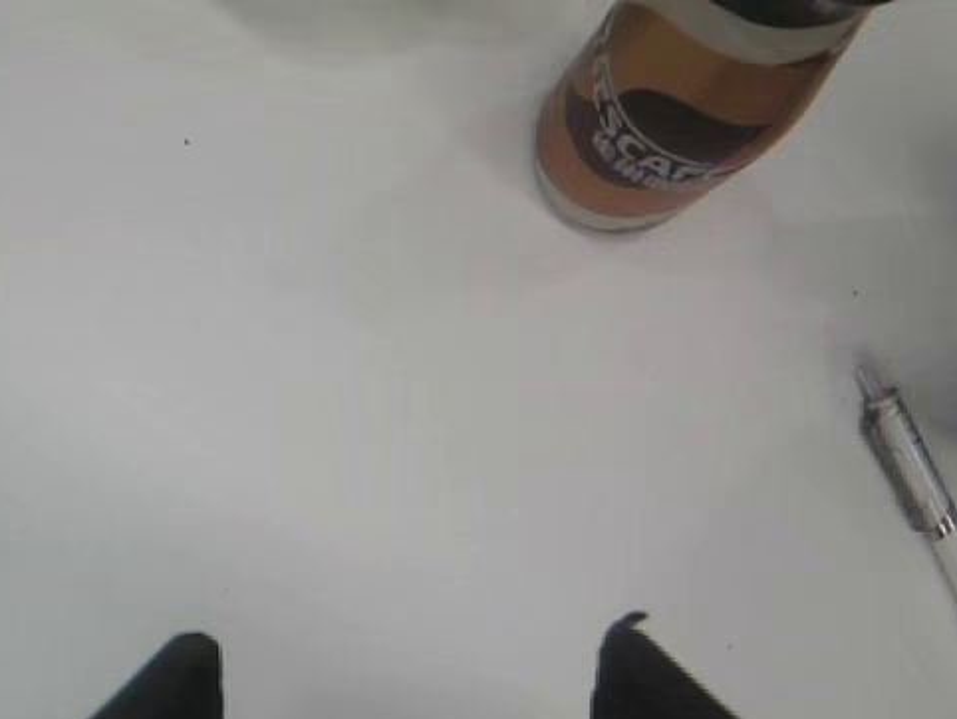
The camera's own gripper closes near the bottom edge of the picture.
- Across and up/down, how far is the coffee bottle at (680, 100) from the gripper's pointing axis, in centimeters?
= 6.9 right, 6.5 up
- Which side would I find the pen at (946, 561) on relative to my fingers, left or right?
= right
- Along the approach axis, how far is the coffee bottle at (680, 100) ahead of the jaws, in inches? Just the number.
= 6.3
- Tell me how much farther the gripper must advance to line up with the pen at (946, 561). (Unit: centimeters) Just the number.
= 20.1
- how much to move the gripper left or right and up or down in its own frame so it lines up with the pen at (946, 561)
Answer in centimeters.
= 18.6 right, 8.6 down
